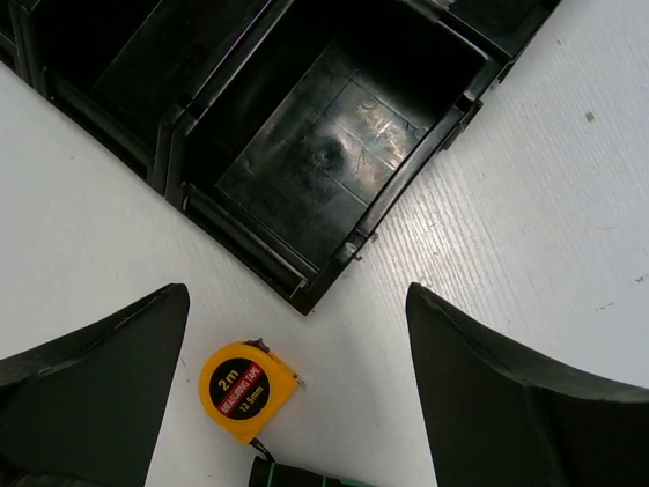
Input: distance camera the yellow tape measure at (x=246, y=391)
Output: Approximately 28.9cm.
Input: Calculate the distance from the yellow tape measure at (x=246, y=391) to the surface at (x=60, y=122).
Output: 24.2cm
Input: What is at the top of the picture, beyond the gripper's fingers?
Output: Black plastic bins
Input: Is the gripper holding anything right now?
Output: No, the gripper is open and isn't holding anything.
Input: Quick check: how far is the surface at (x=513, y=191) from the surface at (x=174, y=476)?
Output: Best guess: 30.4cm.
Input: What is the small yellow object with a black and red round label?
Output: It is a measuring tape.
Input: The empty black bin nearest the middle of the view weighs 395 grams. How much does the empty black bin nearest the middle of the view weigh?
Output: 395 grams
